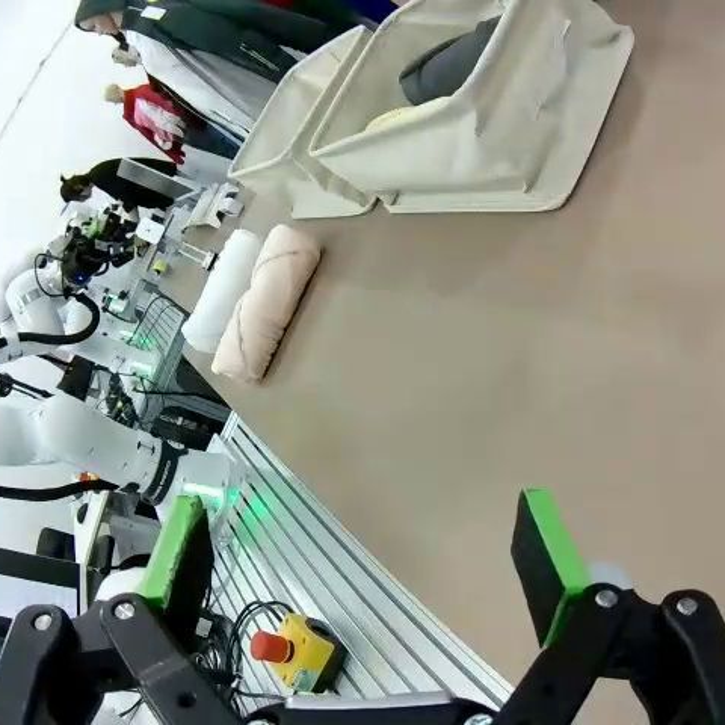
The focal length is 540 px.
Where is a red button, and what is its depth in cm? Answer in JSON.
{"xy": [269, 648], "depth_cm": 58.8}
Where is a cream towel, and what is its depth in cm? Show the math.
Position in the image: (290, 256)
Edges: (232, 377), (301, 232)
Size in pixels = sqrt((301 - 232)^2 + (377 - 232)^2) = 161 px
True size ≈ 21.2 cm
Depth = focal length * true size / size in pixels = 540 * 21.2 / 161 = 71.1 cm
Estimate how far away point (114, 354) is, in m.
2.019
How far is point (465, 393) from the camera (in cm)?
41.4
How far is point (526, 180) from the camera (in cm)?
38.6
